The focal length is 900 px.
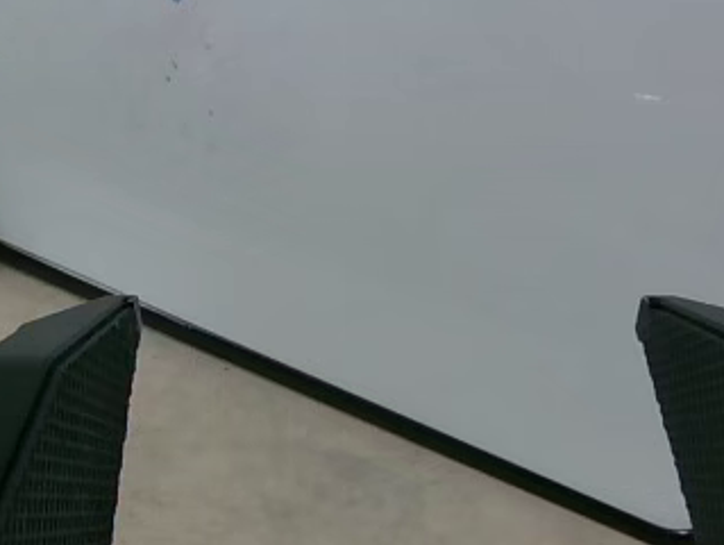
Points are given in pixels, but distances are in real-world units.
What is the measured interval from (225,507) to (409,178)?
8.3cm

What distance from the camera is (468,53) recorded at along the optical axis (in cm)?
18.7

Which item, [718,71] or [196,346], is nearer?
[718,71]

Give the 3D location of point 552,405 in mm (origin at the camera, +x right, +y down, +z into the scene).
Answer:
(43, 30, 207)

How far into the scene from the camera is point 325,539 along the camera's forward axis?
0.195 m

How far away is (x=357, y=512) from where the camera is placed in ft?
0.664

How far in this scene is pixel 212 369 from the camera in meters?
0.232

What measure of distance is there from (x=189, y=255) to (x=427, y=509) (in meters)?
0.085

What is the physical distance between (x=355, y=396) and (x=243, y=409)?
0.091 ft

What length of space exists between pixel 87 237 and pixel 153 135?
38 millimetres

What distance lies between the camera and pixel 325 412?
227 millimetres

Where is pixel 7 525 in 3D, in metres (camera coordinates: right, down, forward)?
(-0.025, 0.018, 0.062)

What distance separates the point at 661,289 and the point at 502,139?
0.147ft

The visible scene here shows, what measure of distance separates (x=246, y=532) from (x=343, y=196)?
7.7 cm

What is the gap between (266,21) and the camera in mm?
200

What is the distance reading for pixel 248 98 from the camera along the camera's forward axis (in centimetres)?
20.7

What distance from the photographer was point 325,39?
0.196m

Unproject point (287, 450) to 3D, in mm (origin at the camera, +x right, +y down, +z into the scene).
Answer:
(-18, 42, 214)

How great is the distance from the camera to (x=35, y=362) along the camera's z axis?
7.6 centimetres
